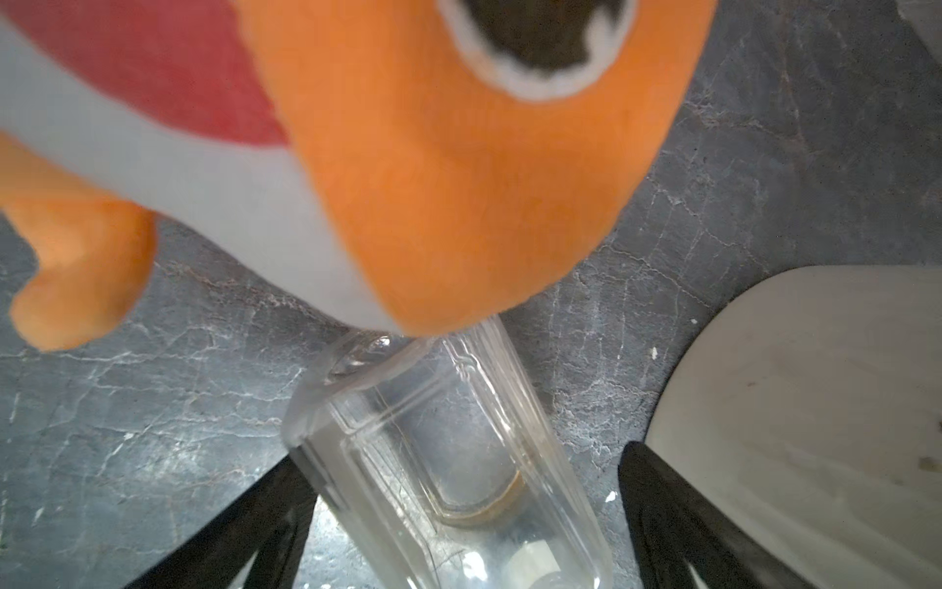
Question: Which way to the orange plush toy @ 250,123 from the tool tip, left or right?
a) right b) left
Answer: b)

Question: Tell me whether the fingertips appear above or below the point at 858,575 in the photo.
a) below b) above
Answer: b)

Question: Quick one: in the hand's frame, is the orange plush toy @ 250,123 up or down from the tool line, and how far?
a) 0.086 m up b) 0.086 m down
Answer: a)

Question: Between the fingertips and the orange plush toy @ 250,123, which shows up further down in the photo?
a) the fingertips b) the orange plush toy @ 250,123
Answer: a)

